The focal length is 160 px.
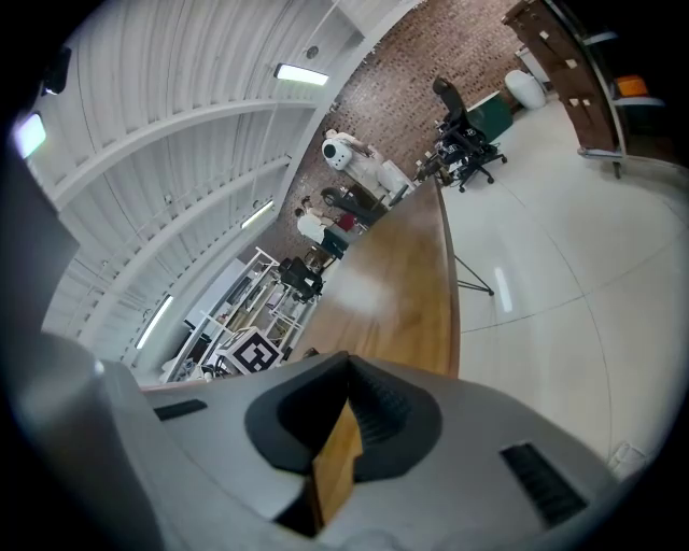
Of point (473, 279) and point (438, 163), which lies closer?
point (473, 279)

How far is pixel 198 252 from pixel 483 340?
14.069 feet

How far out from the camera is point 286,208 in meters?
4.34

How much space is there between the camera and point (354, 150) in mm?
1630

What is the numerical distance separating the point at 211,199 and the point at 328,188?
2.06m

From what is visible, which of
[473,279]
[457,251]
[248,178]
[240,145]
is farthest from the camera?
[248,178]

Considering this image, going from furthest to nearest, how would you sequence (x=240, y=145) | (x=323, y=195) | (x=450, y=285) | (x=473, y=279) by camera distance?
(x=240, y=145) → (x=323, y=195) → (x=473, y=279) → (x=450, y=285)

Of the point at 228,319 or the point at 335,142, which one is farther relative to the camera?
the point at 228,319

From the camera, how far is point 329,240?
2.77 m

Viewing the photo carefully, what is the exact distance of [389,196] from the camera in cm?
198.2

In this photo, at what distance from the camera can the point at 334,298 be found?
54.6 cm

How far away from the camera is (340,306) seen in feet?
1.48

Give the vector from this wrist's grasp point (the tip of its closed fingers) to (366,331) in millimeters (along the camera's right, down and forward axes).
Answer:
(40, 50, 169)

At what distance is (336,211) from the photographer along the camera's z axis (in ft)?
12.72

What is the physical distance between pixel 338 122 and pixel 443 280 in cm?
349.0

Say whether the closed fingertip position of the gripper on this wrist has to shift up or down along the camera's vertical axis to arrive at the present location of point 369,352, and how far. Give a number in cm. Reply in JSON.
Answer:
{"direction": "down", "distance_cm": 6.8}

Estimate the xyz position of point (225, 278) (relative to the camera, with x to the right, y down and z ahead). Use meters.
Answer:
(-3.938, 0.150, 4.495)

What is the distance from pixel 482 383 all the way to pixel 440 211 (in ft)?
2.33

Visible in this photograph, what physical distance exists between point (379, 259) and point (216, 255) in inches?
161.26

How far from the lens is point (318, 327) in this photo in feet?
1.64

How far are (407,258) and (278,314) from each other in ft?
10.38

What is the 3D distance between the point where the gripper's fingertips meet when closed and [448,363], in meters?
0.11

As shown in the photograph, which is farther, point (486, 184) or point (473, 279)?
point (486, 184)

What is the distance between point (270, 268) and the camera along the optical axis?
3.62 meters

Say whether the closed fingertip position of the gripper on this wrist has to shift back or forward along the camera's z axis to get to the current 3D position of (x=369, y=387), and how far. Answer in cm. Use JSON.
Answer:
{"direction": "back", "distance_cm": 2.1}

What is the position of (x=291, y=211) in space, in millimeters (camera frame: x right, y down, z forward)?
(-1645, -1797, 4384)

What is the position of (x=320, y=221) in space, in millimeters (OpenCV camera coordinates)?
(-468, -881, 2632)
